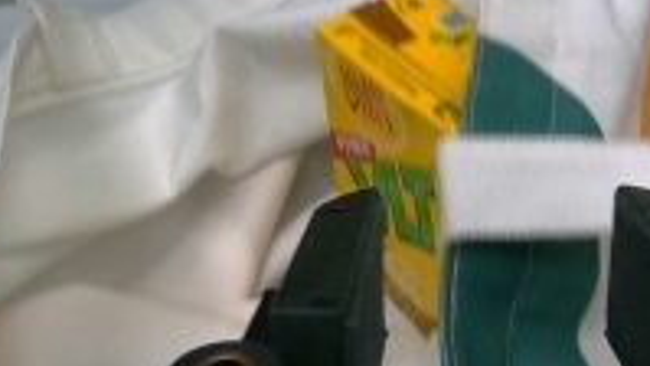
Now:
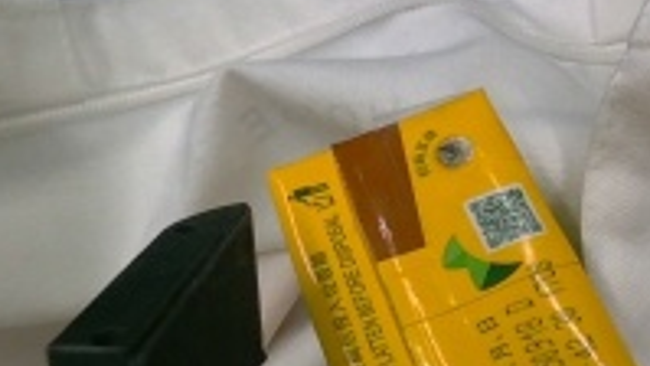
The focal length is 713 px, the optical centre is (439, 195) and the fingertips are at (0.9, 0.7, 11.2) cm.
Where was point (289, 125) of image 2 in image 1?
[262, 67]
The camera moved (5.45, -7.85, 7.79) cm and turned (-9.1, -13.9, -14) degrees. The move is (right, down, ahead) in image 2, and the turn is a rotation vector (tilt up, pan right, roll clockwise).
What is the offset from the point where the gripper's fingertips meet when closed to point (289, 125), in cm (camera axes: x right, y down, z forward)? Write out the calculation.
Match in image 1: (262, 67)
Lens distortion: small
Without the rotation = (262, 67) rotated by (9.1, 13.9, 14) degrees = (484, -68)
Disparity in x = 484 − 289 = 195 px
Pixels from centre = 484 − 439 = 45 px
Depth = (focal length × move right − pixels from centre × move ahead) / disparity = (713 × 5.45 − 45 × 7.79) / 195 = (3885.85 − 350.55) / 195 = 3535.3 / 195 = 18.1 cm
Right of the camera = (x − centre x) × depth / focal length = (289 − 439) × 18.1 / 713 = -3.8 cm
Down from the camera = (y − centre y) × depth / focal length = (125 − 195) × 18.1 / 713 = -1.8 cm
From the fingertips = (right, down, depth) − fingertips = (-3.8, -1.8, 18.1) − (0.9, 0.7, 11.2) = (-4.7, -2.5, 6.9) cm
If I closed now, would that point be between the fingertips? no
